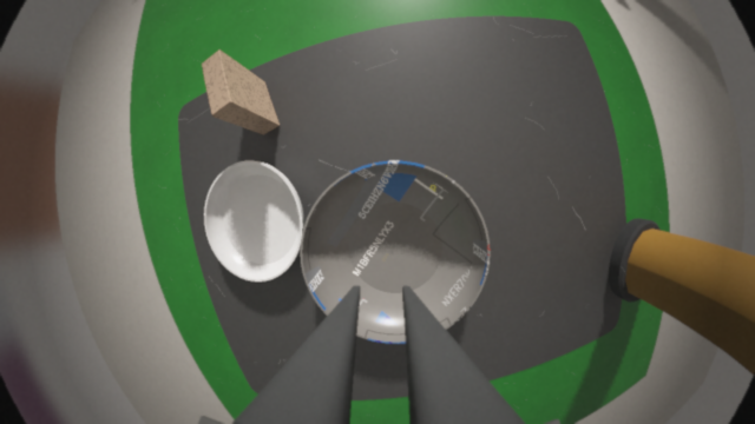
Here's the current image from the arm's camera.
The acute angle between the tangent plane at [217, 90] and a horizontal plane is 0 degrees.
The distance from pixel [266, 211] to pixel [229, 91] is 104 millimeters.
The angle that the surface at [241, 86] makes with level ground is 90 degrees.
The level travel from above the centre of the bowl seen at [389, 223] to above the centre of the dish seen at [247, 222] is 119 millimeters.
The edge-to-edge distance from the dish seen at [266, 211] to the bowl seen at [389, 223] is 7 millimeters.
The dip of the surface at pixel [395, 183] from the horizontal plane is 35 degrees.
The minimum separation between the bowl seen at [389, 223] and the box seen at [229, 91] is 77 millimeters.
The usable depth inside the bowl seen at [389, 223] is 31 millimeters.
